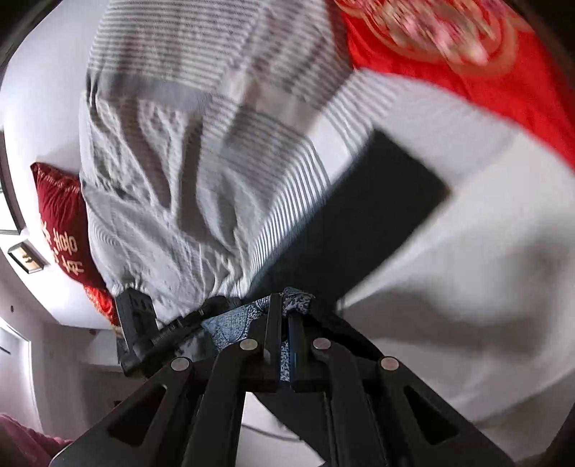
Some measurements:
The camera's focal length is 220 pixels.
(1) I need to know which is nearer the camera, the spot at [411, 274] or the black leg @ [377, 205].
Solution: The spot at [411, 274]
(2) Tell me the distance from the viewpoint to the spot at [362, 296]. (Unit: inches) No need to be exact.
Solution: About 8 inches
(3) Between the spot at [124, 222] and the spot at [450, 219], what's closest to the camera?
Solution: The spot at [450, 219]
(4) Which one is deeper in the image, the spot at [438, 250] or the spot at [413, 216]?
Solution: The spot at [413, 216]
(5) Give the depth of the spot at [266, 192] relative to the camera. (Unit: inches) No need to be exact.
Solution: About 17 inches
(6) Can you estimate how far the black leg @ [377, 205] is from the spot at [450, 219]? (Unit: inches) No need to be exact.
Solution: About 3 inches
